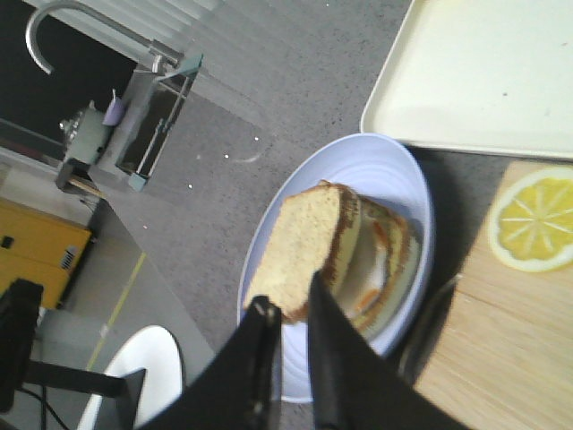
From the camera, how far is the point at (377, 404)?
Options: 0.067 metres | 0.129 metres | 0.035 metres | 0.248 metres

0.067 metres

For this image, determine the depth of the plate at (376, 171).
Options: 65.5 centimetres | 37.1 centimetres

37.1 centimetres

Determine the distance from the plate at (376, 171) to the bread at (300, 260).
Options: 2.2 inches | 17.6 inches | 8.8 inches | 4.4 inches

4.4 inches

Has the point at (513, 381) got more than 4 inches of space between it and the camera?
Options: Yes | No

Yes

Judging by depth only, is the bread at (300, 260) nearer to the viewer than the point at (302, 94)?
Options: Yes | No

Yes

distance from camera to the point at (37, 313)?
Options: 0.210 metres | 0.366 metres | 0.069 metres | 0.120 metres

0.366 metres

